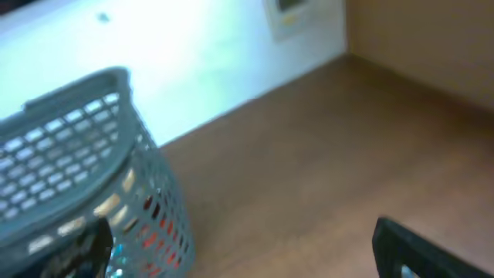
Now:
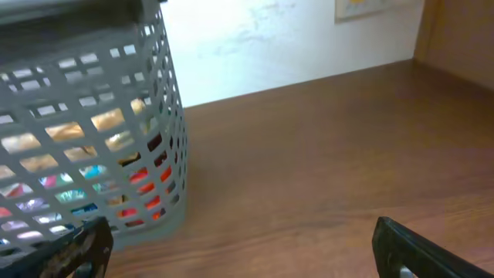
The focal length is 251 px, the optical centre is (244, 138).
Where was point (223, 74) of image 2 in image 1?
[188, 107]
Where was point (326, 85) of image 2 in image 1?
[280, 94]
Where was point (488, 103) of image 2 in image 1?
[404, 92]
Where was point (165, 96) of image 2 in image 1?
[155, 172]
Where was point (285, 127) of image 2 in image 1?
[253, 146]
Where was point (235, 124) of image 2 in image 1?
[210, 153]
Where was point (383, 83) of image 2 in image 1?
[325, 84]
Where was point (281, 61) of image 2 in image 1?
[236, 83]
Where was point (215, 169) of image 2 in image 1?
[205, 201]
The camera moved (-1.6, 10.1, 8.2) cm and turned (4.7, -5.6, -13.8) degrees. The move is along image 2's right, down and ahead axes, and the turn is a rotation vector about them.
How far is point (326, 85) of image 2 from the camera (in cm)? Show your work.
In image 1: (280, 94)
Lens distortion: small
Without the rotation = (280, 94) rotated by (-4.7, 5.6, 13.8) degrees = (312, 127)
Shift in y = 127 - 85 = 42 px
Pixels from centre = 127 - 138 = -11 px
Depth = (focal length · move down - pixels from centre · move ahead) / shift = (251 · 10.1 - (-11) · 8.2) / 42 = (2535.1 - (-90.2)) / 42 = 2625.3 / 42 = 62.5 cm
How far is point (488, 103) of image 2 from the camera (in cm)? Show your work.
In image 1: (404, 92)
Lens distortion: small
Without the rotation = (404, 92) rotated by (-4.7, 5.6, 13.8) degrees = (444, 155)
Shift in y = 155 - 103 = 52 px
Pixels from centre = 155 - 138 = 17 px
Depth = (focal length · move down - pixels from centre · move ahead) / shift = (251 · 10.1 - 17 · 8.2) / 52 = (2535.1 - 139.4) / 52 = 2395.7 / 52 = 46.1 cm
